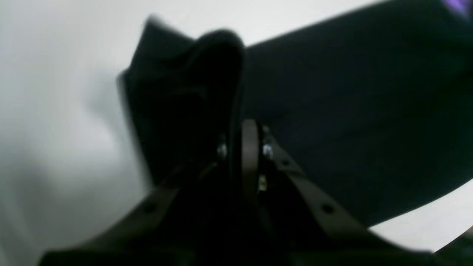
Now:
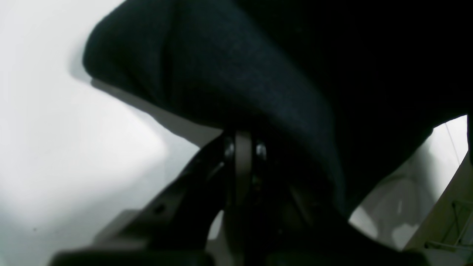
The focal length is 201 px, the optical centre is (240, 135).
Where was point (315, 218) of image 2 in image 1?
on the gripper
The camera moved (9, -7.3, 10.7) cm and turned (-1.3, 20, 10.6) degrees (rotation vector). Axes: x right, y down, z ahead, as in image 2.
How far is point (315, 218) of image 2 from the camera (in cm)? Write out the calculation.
In image 1: it moves with the camera, so can't triangulate
Depth ~ 5.8 cm
